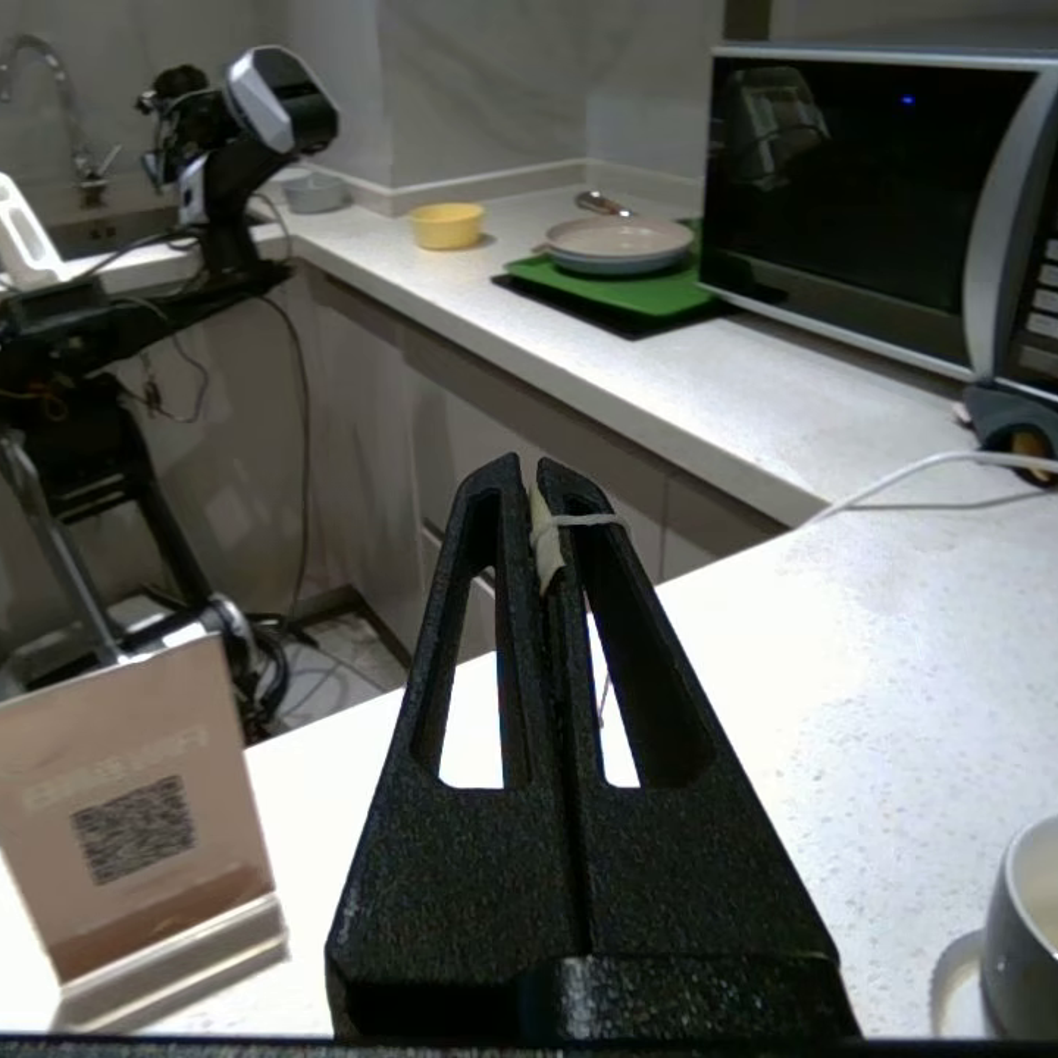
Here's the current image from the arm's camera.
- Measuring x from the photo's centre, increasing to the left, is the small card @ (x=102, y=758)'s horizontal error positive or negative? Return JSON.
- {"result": "positive"}
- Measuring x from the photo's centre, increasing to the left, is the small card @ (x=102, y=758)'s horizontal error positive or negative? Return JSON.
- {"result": "positive"}
